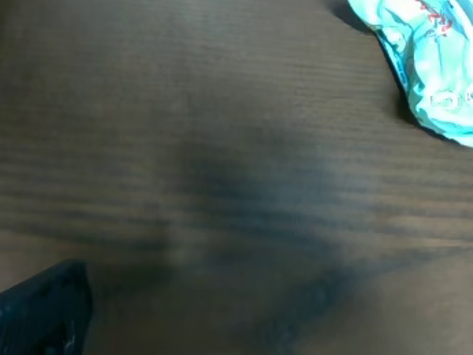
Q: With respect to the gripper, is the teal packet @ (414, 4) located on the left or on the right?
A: Right
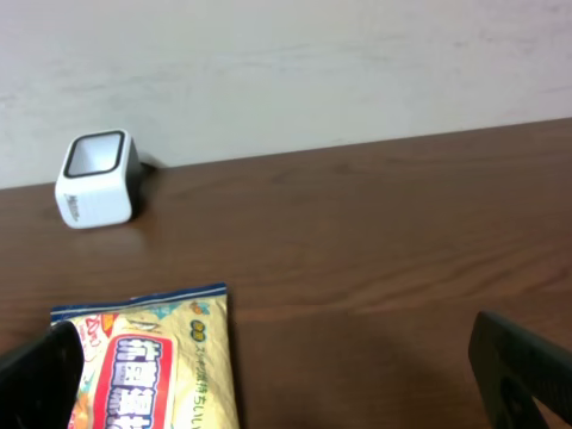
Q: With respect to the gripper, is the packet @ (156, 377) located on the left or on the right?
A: Left
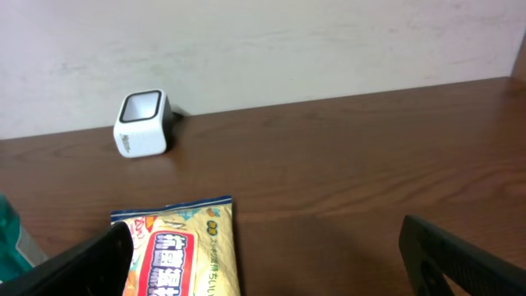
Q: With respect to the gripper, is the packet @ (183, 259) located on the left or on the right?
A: Left
